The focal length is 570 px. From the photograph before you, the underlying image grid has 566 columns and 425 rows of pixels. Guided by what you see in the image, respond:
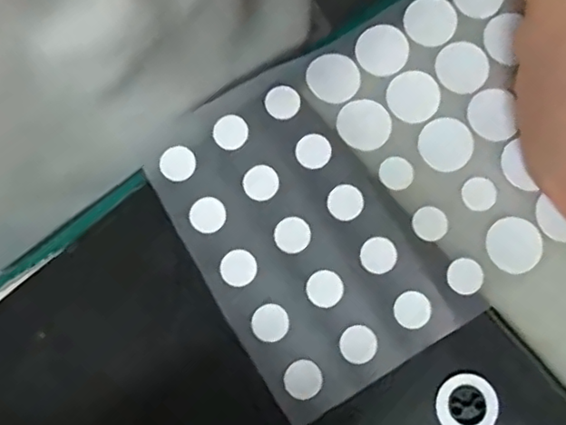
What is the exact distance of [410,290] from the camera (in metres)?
0.272

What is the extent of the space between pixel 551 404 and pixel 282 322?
0.133 m

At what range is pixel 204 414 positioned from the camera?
28.2 centimetres

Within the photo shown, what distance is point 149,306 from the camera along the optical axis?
0.965 feet

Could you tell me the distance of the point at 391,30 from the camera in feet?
0.986

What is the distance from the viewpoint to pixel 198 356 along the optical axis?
28.7 centimetres

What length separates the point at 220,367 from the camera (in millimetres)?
283

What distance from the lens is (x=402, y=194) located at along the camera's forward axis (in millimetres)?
284

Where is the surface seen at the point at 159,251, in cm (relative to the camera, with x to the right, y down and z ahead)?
(-5.9, 1.9, 29.4)

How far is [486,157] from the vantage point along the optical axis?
284 mm

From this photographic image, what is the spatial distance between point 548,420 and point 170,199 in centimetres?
21.0

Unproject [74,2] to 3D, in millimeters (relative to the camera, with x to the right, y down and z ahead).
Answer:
(-90, -93, 267)

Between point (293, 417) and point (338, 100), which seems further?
point (338, 100)

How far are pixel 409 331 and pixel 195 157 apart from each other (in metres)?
0.137

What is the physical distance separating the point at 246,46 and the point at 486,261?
20.0 centimetres

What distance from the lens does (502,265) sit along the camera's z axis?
10.70 inches

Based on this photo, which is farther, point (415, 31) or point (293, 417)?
point (415, 31)

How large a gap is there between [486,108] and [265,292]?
0.147 meters

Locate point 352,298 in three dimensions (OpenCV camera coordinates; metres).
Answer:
(0.035, 0.042, 0.277)

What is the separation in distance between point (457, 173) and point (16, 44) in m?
0.214
